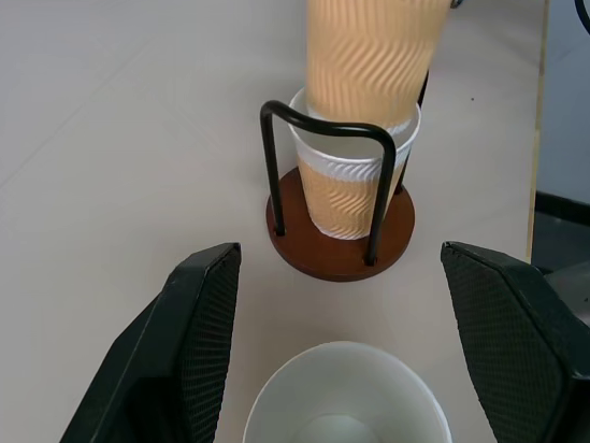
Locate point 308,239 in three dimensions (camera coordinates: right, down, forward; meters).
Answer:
(0.009, 0.012, 0.289)

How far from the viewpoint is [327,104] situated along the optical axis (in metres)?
0.20

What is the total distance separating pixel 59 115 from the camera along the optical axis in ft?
1.25

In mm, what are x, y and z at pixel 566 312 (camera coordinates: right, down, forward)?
(43, 15, 67)

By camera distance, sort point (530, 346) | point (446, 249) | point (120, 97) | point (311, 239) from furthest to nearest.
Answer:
point (120, 97) > point (311, 239) > point (446, 249) > point (530, 346)

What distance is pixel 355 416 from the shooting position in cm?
21.7

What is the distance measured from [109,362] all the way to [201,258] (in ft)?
0.10

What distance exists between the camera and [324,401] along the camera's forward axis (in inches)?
8.17

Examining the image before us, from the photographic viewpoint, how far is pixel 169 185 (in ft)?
1.07

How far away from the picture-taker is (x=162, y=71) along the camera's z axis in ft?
1.33

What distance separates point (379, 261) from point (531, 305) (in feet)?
0.69

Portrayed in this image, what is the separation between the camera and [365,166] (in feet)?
0.70

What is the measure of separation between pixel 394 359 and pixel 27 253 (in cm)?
26.9

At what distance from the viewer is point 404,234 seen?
28.7 centimetres

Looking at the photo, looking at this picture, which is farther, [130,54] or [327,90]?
[130,54]

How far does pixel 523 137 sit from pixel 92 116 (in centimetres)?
37.0

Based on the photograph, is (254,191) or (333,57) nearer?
(333,57)

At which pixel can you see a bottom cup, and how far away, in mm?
[353,191], 234 mm
